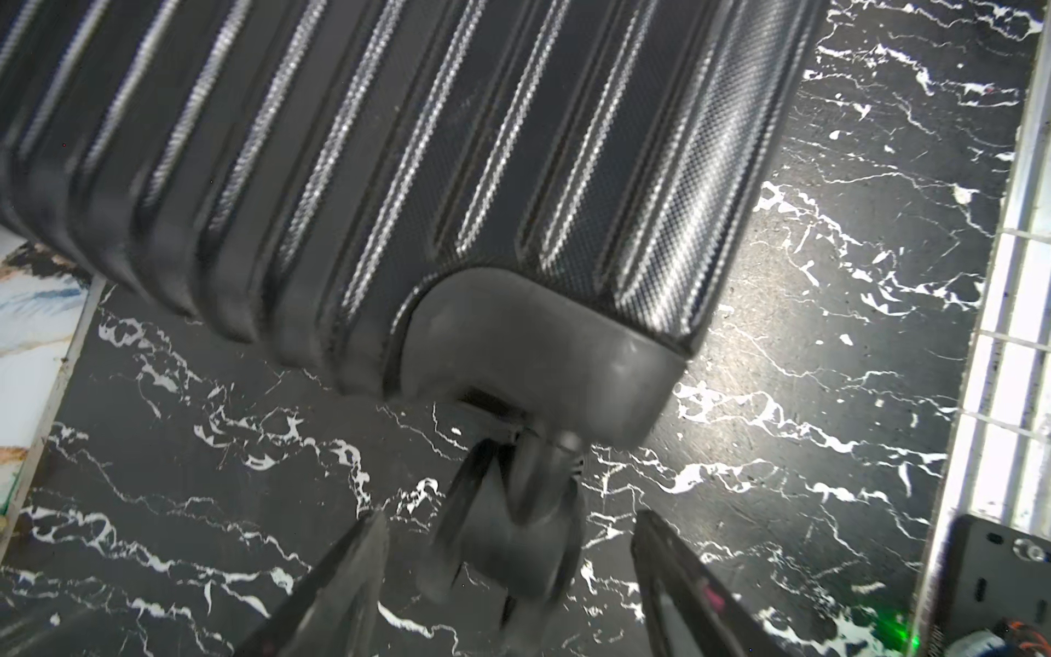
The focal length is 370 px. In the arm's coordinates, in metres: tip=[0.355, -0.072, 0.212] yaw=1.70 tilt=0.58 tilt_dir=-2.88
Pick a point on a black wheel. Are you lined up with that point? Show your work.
Black wheel: pixel (511, 545)
Where the gripper would land: (518, 515)
Error right in the picture ≈ -0.002 m
Error up in the picture ≈ -0.008 m
Picture right, in the arm's axes = (cos(yaw), sin(yaw)) = (cos(1.70), sin(1.70)) = (-0.129, 0.992)
Picture up, in the arm's axes = (-sin(yaw), cos(yaw)) = (-0.992, -0.129)
Move = error right × picture right + error up × picture up = -0.002 × (-0.129, 0.992) + (-0.008) × (-0.992, -0.129) = (0.008, -0.001) m
Goal = tip + move = (0.355, -0.072) + (0.008, -0.001) = (0.363, -0.073) m
Length of the move = √(0.008² + (-0.001)²) = 0.008 m
Lined up (within 0.02 m)? 0.008 < 0.02, so yes
